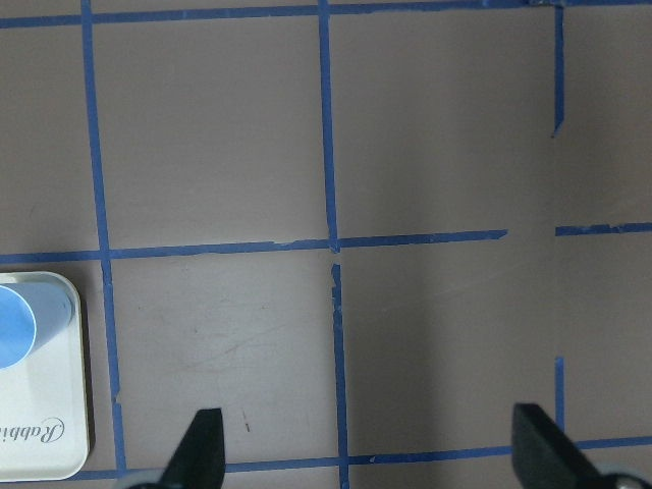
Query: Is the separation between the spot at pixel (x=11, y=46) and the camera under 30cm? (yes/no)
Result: No
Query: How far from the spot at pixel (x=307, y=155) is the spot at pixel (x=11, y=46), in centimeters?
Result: 31.9cm
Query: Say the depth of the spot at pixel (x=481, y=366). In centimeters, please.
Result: 51.5cm
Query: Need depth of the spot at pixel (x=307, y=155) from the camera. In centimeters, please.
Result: 49.4cm
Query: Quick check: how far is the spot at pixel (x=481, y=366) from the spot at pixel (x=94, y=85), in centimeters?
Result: 50.4cm
